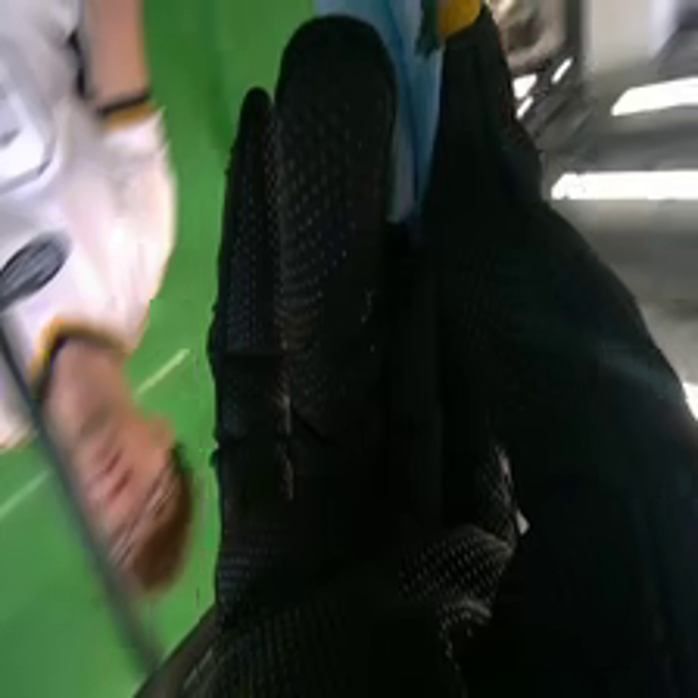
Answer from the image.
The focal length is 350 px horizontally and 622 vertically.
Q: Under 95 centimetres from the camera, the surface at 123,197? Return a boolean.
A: True
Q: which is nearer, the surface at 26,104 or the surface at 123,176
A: The surface at 26,104.
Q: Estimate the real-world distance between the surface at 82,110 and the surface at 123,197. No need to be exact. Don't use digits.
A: Ten centimetres.
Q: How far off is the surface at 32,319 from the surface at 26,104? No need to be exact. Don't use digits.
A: Nineteen centimetres.
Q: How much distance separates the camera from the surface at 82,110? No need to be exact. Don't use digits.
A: Sixty-one centimetres.
